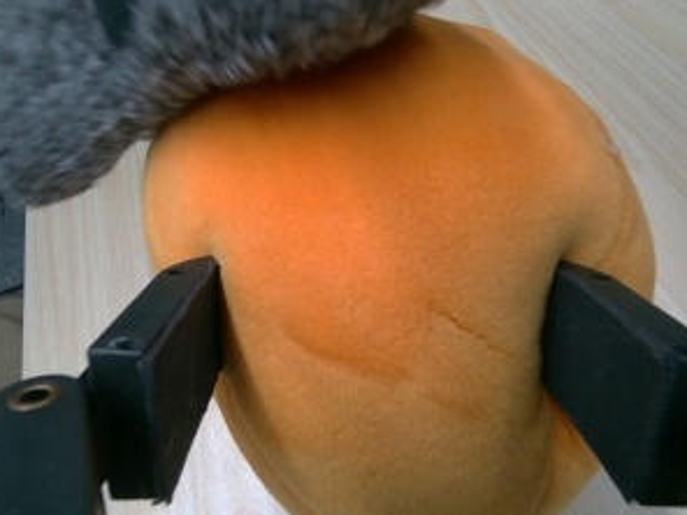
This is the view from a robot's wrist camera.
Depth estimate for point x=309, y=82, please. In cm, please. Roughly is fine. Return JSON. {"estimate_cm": 9}
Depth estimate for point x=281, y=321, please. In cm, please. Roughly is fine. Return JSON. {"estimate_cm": 8}
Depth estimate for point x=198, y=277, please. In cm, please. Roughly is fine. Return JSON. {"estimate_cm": 8}
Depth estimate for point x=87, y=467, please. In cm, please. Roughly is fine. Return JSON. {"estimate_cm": 5}
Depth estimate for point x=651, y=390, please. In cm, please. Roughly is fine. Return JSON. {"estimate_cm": 7}
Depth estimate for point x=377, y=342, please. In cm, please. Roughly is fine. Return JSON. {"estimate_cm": 8}
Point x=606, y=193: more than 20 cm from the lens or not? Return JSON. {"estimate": false}
